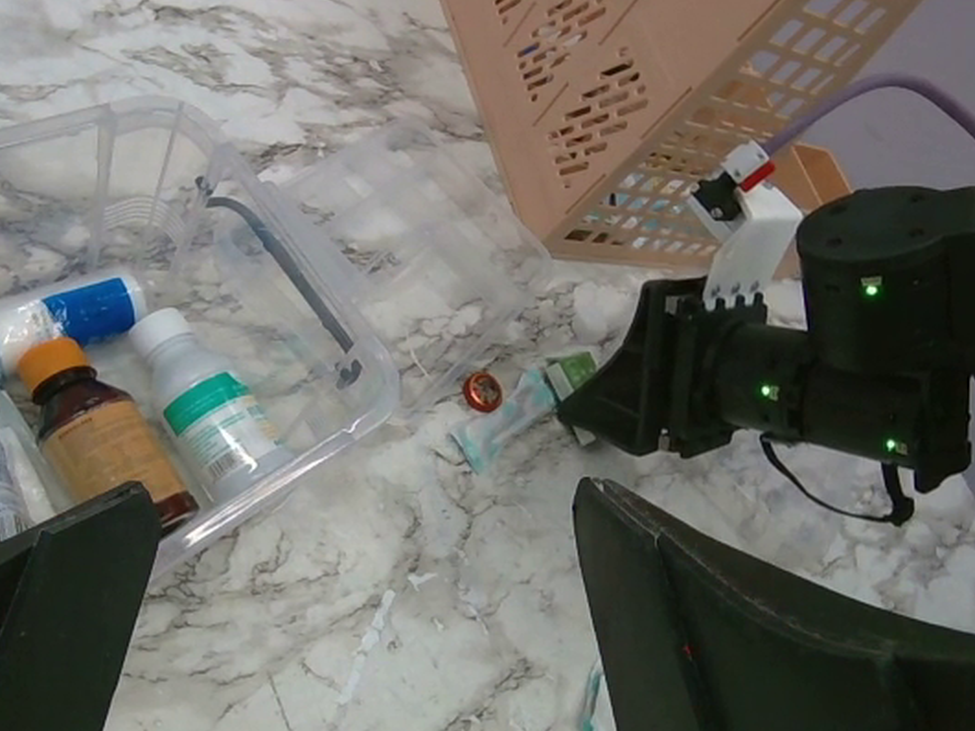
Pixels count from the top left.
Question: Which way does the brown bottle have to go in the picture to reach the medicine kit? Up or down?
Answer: up

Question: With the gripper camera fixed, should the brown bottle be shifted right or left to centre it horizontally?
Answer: right

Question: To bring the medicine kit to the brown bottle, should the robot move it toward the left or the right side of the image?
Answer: left

